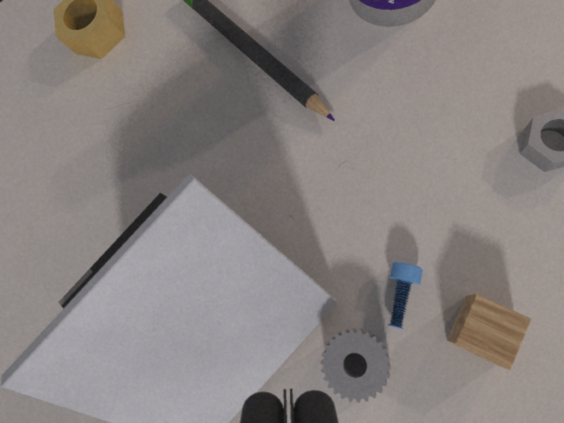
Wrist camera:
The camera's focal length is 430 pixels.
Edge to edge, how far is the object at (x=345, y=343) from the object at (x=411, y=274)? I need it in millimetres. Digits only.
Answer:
8
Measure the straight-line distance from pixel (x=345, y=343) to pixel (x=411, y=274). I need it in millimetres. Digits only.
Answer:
46
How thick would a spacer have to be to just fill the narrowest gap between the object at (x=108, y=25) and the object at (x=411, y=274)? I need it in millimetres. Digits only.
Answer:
233
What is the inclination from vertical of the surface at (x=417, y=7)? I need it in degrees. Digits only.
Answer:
0
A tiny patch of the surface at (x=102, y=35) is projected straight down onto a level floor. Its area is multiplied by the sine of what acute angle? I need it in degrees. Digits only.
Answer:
0
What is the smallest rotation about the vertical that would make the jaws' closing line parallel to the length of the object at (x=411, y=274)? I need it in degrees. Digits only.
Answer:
74
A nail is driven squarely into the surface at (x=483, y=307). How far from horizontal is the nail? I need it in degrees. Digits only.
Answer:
90
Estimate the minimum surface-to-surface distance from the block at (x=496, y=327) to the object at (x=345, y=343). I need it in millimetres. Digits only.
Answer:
29
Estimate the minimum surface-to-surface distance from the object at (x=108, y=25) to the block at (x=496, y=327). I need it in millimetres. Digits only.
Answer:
270
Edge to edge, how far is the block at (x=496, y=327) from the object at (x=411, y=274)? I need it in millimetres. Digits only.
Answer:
21
